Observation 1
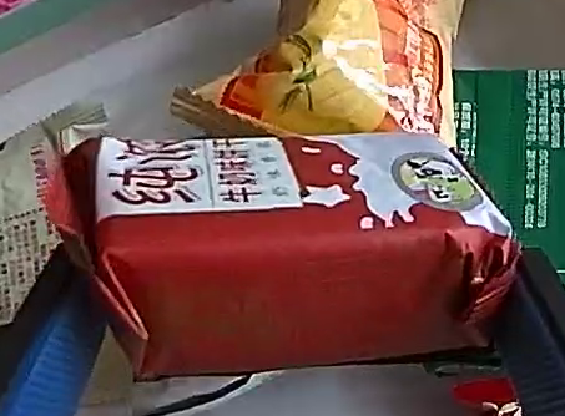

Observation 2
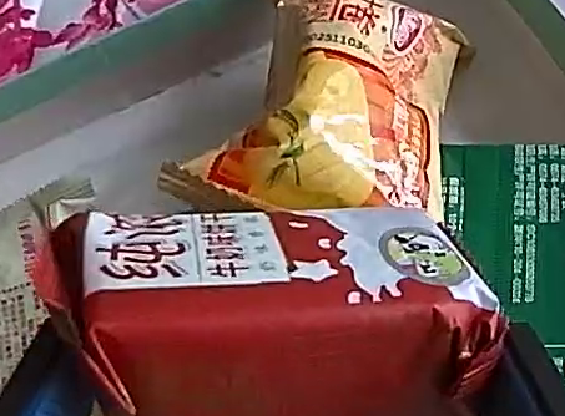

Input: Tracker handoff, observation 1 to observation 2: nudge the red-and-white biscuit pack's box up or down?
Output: down
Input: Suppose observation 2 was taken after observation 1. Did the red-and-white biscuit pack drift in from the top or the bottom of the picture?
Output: the top
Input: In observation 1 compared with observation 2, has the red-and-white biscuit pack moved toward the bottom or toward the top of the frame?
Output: toward the top
